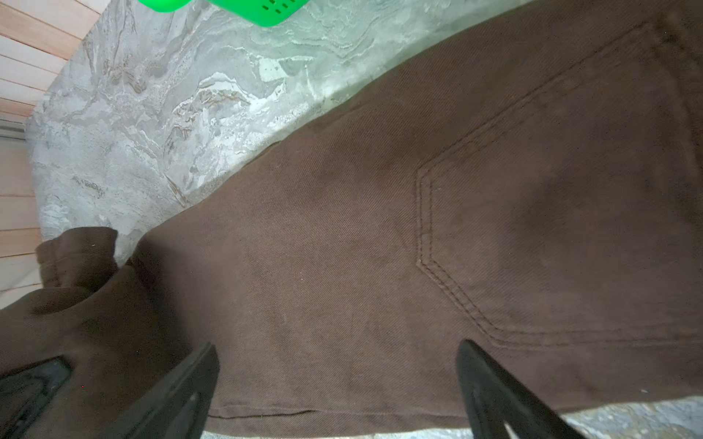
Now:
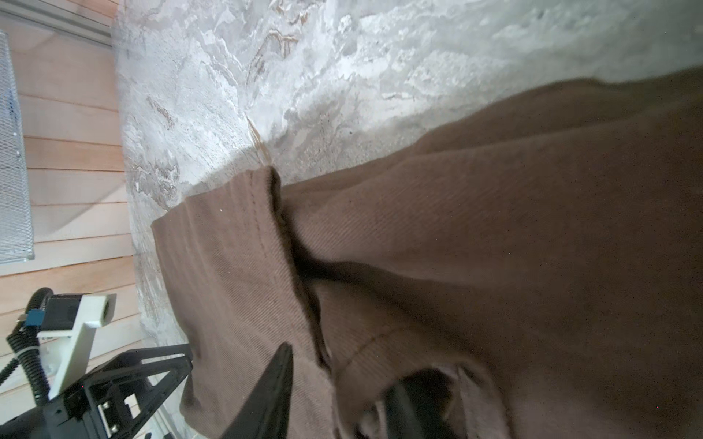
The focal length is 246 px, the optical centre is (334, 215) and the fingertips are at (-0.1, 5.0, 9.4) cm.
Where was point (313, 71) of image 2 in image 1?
[202, 144]
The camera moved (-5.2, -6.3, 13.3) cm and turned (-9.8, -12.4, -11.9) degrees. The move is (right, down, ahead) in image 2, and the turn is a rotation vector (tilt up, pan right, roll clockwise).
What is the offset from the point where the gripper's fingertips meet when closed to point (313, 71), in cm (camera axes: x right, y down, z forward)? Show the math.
In image 1: (202, 144)
Lens distortion: small
Corrected for the turn = (202, 144) rotated by (9.8, 12.4, 11.9) degrees = (278, 83)
Disparity in x = 278 - 313 = -35 px
Pixels from centre = 278 - 334 = -56 px
Depth = (focal length × move right - pixels from centre × move ahead) / disparity = (246 × (-5.2) - (-56) × 13.3) / (-35) = (-1279.2 - (-744.8)) / (-35) = -534.4 / (-35) = 15.3 cm
Right of the camera ≈ -1.3 cm
Down from the camera ≈ -8.4 cm
From the fingertips = (right, down, depth) - fingertips = (-1.3, -8.4, 15.3) - (-0.1, 5.0, 9.4) = (-1.2, -13.4, 5.9) cm
If I closed now, would that point be between the fingertips? no
